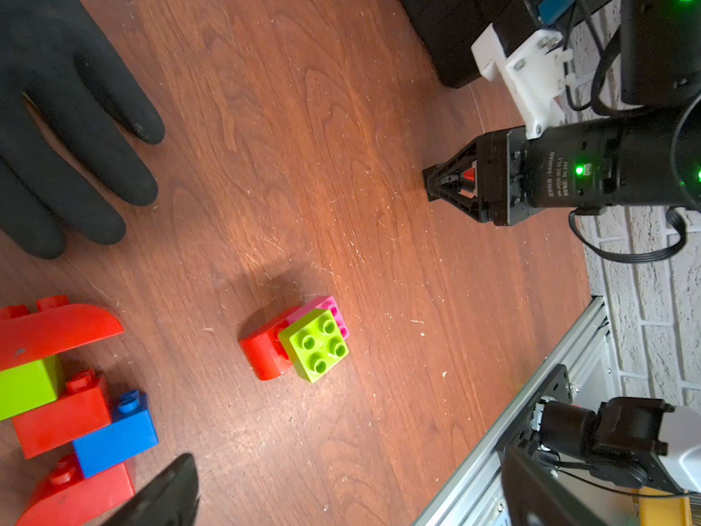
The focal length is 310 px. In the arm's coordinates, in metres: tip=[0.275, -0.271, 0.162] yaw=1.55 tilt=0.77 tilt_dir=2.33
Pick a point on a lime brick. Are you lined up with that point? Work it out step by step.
Lime brick: at (311, 341)
Where the gripper would land if lowered straight down: (232, 369)
Gap right in the image ≈ 0.031 m
Gap up in the image ≈ 0.022 m
Image right, in the arm's axes = (cos(yaw), sin(yaw)) = (cos(1.55), sin(1.55)) = (0.021, 1.000)
Image up, in the arm's axes = (-sin(yaw), cos(yaw)) = (-1.000, 0.021)
Move = gap right × image right + gap up × image up = 0.031 × (0.021, 1.000) + 0.022 × (-1.000, 0.021) = (-0.021, 0.031) m
New position = tip + move = (0.275, -0.271) + (-0.021, 0.031) = (0.254, -0.240) m
Length of the move = √((-0.021)² + 0.031²) = 0.037 m
Lined up (within 0.02 m)? 0.037 ≥ 0.02, so no
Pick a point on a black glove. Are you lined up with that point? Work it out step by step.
Black glove: at (1, 52)
Where the gripper would land if lowered straight down: (232, 369)
Gap right in the image ≈ -0.108 m
Gap up in the image ≈ 0.150 m
Image right, in the arm's axes = (cos(yaw), sin(yaw)) = (cos(1.55), sin(1.55)) = (0.021, 1.000)
Image up, in the arm's axes = (-sin(yaw), cos(yaw)) = (-1.000, 0.021)
Move = gap right × image right + gap up × image up = -0.108 × (0.021, 1.000) + 0.150 × (-1.000, 0.021) = (-0.152, -0.105) m
New position = tip + move = (0.275, -0.271) + (-0.152, -0.105) = (0.123, -0.376) m
Length of the move = √((-0.152)² + (-0.105)²) = 0.185 m
Lined up (within 0.02 m)? 0.185 ≥ 0.02, so no
